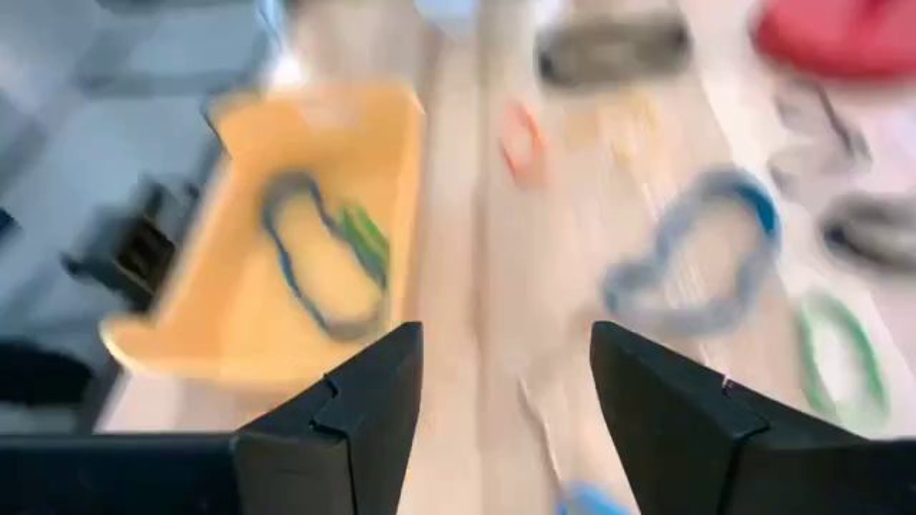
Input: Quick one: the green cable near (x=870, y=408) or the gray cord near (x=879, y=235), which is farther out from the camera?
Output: gray cord
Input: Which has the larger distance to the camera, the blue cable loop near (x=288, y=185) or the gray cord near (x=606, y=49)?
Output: gray cord
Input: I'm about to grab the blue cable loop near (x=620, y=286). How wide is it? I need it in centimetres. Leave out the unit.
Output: 7.6
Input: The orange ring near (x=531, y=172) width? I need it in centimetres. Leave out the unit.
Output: 3.5
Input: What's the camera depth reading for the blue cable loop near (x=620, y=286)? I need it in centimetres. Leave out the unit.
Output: 29.5
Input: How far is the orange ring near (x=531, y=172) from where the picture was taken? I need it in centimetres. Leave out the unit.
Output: 35.6
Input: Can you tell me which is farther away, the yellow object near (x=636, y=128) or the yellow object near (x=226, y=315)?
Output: yellow object near (x=636, y=128)
